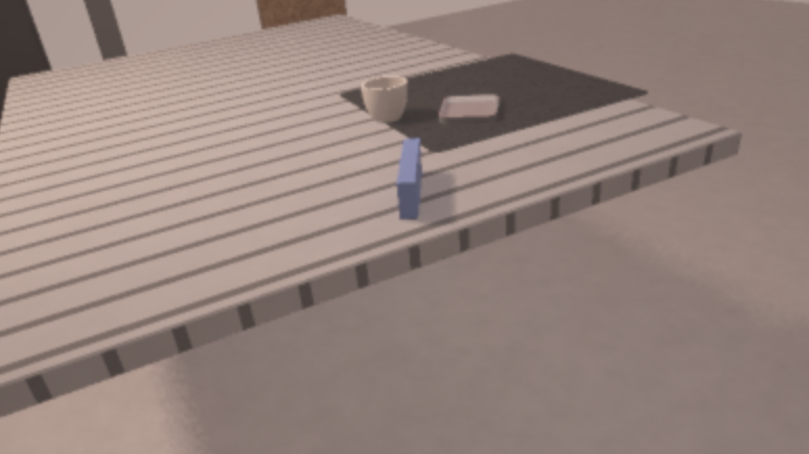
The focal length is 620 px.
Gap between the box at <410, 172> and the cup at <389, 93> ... 16.6 cm
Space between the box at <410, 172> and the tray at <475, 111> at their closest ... 15.3 cm
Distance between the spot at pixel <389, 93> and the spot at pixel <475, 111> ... 12.3 cm
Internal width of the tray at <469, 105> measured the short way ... 7.3 cm
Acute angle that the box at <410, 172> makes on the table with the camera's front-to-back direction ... 6 deg
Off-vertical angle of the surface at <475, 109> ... 89 deg
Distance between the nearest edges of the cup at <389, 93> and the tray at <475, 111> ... 4.9 cm
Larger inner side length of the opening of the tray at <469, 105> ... 8.6 cm
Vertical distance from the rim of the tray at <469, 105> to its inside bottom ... 0.8 cm
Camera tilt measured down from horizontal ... 28 deg
